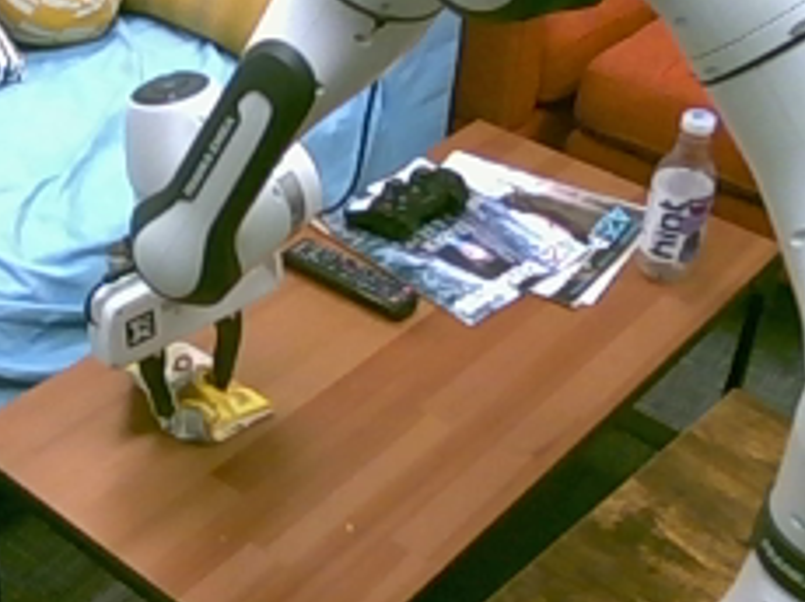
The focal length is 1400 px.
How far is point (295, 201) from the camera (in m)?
1.12
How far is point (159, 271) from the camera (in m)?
1.08
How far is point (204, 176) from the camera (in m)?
1.03
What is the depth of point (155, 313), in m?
1.25
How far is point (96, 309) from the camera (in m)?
1.22
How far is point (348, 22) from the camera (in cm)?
94.7
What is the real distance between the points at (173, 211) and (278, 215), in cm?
9.3
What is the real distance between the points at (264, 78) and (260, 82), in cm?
0.4
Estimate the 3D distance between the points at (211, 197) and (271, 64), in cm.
12.0
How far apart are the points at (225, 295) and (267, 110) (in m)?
0.17
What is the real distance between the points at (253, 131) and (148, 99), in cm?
17.5
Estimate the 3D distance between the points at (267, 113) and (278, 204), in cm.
13.7
